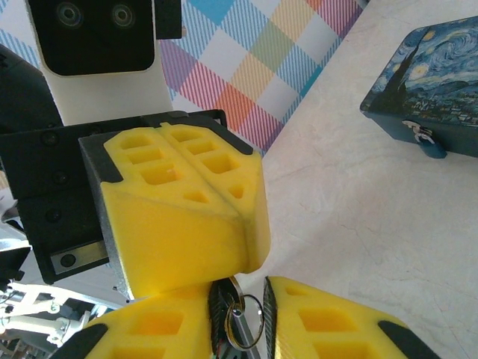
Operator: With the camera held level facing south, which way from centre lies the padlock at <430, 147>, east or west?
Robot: West
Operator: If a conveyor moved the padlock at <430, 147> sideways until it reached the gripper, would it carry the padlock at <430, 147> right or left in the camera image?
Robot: Left
